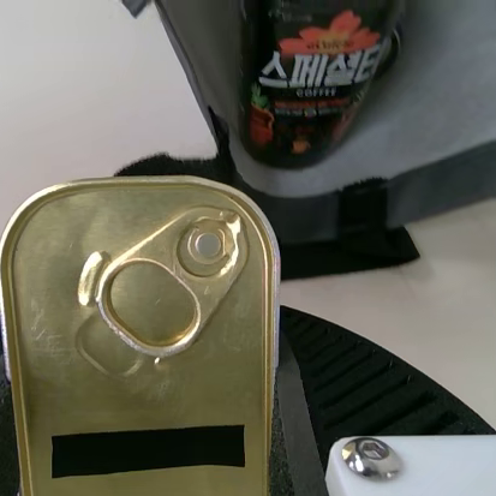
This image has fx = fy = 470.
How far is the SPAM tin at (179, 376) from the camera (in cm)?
9.1
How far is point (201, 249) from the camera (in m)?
0.09
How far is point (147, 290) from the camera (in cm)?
9.0
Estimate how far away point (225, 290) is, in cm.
9.1
